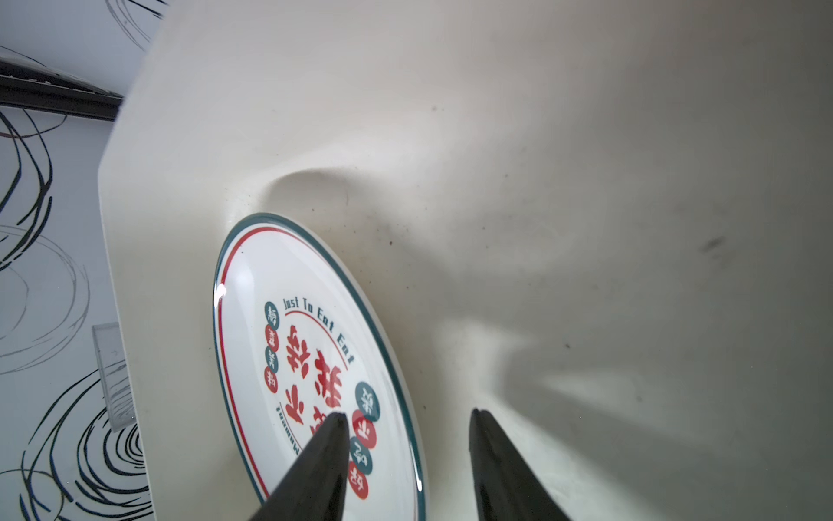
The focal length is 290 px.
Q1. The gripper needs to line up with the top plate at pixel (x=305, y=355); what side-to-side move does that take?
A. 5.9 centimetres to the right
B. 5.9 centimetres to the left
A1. B

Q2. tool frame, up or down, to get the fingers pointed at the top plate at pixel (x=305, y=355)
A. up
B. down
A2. B

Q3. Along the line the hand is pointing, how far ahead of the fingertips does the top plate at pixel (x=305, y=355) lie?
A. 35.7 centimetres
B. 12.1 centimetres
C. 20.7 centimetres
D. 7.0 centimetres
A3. D

